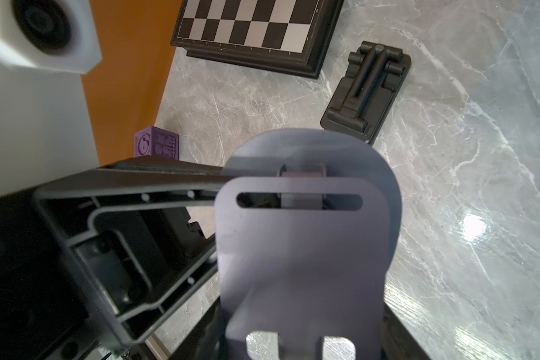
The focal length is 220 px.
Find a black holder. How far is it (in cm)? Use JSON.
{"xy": [365, 94], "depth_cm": 25.9}
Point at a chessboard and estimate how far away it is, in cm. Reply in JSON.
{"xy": [266, 28], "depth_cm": 32.6}
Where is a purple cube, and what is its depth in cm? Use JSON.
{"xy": [156, 141], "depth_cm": 41.1}
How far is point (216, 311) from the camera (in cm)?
8.3
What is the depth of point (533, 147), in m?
0.213
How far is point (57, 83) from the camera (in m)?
0.094
